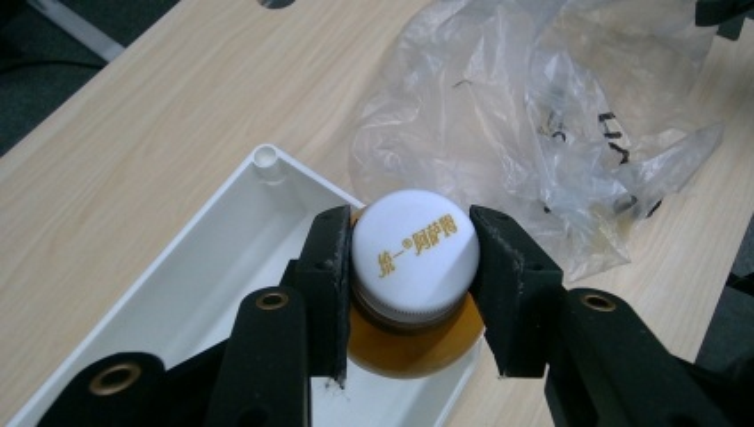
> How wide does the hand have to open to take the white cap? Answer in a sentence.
The physical width of the white cap comes out to 30 millimetres.
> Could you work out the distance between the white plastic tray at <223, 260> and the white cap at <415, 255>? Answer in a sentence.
The Euclidean distance from the white plastic tray at <223, 260> to the white cap at <415, 255> measures 252 millimetres.
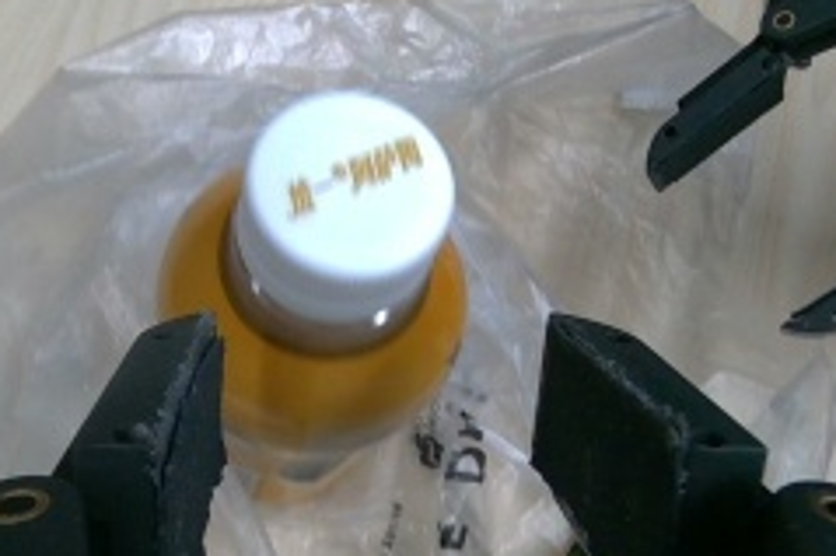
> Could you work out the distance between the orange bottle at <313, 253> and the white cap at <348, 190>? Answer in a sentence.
The Euclidean distance from the orange bottle at <313, 253> to the white cap at <348, 190> measures 11 millimetres.
